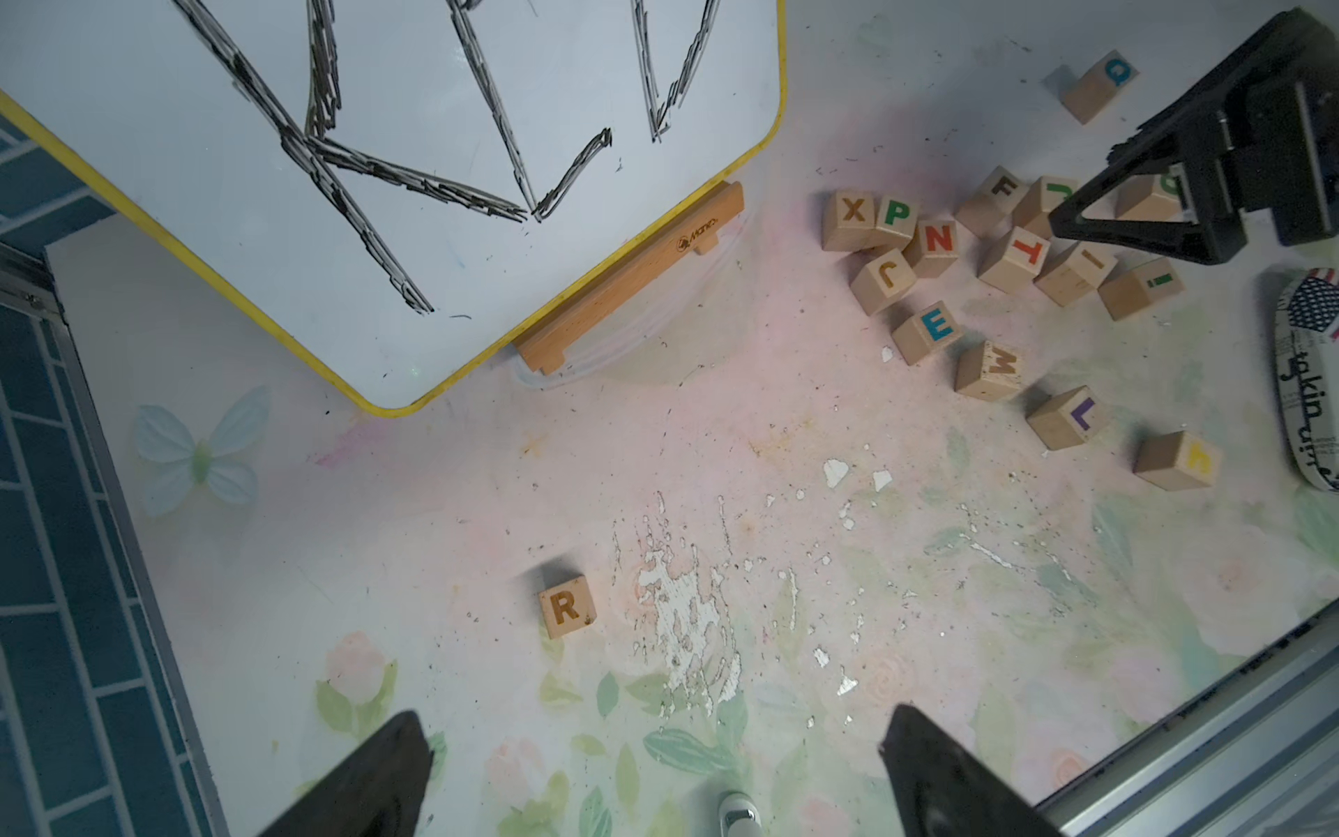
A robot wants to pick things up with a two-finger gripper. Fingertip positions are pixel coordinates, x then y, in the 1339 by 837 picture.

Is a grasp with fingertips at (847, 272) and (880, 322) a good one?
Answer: Yes

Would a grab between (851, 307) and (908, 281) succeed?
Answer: Yes

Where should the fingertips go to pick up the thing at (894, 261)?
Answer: [[854, 262], [907, 310]]

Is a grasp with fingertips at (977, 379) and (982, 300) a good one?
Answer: No

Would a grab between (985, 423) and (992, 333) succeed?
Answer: Yes

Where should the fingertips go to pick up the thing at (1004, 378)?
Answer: [[976, 329], [977, 422]]

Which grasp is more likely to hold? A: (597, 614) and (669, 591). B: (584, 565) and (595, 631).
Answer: B

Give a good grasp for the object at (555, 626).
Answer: [[536, 616], [607, 590]]

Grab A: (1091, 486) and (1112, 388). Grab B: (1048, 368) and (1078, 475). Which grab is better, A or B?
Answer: B

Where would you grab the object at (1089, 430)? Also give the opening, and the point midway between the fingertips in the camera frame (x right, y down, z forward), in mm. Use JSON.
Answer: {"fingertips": [[1050, 472], [1068, 372]], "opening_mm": 76, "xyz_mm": [308, -19, 356]}

